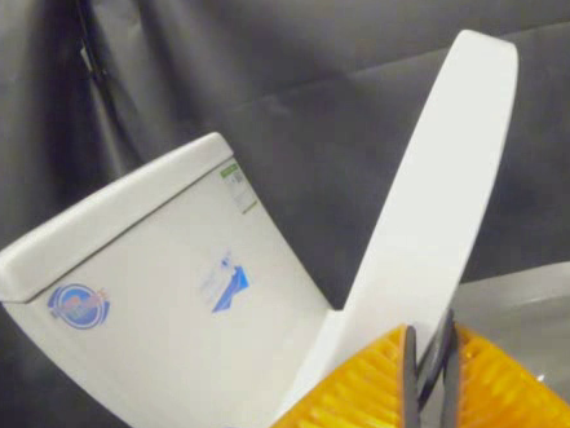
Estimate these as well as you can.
The depth of the point at column 250, row 64 is 38 cm.
The depth of the point at column 255, row 186 minus the depth of the tank @ column 159, row 282 comes out to 23 cm.
Relative to the camera, the point at column 129, row 69 sits at a depth of 40 cm.
The depth of the point at column 310, row 207 is 42 cm.
The depth of the point at column 323, row 104 exceeds that of the point at column 344, row 415 by 27 cm.
